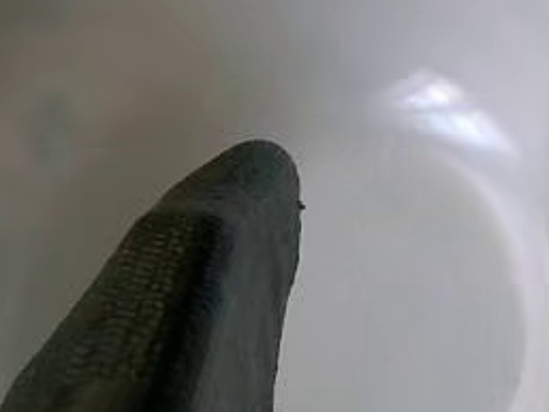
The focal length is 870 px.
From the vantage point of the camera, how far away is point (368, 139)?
5.39 inches

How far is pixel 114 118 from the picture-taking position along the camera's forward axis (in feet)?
0.468

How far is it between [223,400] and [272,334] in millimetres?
19

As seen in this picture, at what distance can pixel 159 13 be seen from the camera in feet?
0.437

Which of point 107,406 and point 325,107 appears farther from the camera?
point 325,107

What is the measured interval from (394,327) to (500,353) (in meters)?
0.017

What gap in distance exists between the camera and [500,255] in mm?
125

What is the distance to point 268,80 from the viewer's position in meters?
0.138

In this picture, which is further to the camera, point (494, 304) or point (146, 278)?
point (494, 304)

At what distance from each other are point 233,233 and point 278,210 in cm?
1.6

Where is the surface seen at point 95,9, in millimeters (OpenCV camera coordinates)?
(-27, -30, 133)

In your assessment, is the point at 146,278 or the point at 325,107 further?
the point at 325,107

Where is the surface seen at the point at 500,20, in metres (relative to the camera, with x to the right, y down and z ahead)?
(0.030, -0.024, 0.110)

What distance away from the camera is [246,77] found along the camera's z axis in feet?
0.455

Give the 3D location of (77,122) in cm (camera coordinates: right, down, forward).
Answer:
(-3.1, -1.4, 14.2)

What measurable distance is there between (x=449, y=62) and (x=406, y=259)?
3.1 cm

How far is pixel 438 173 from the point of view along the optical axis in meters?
0.131

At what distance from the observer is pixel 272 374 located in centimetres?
9.2

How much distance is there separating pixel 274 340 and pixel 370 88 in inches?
2.12

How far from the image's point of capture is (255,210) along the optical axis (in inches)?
3.40
